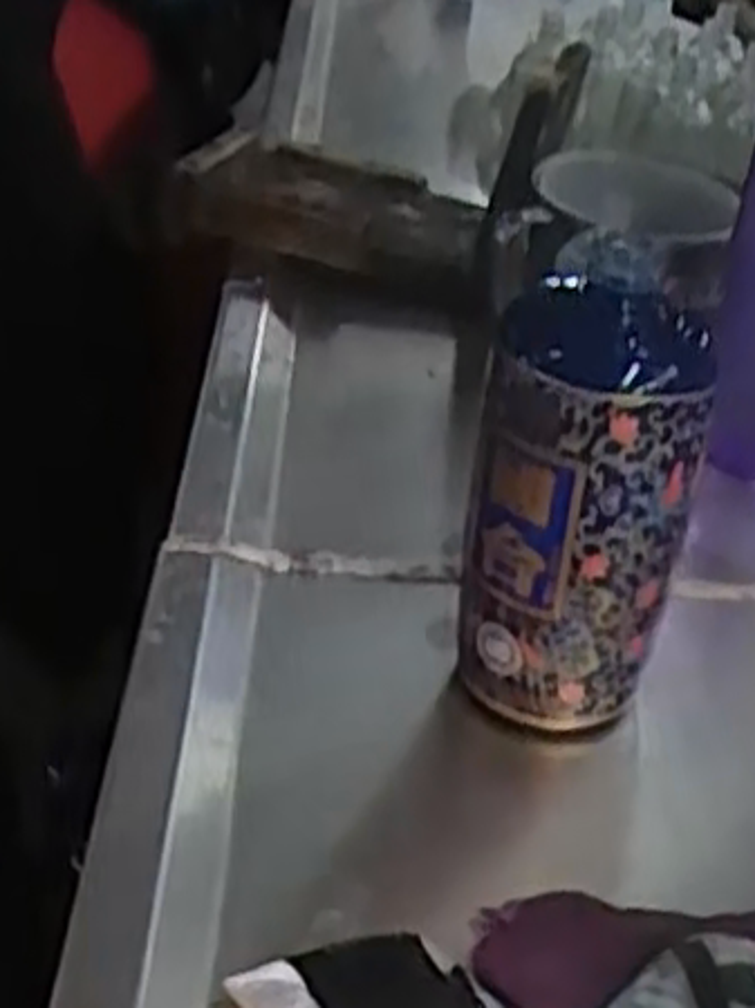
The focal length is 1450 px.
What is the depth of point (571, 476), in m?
0.512
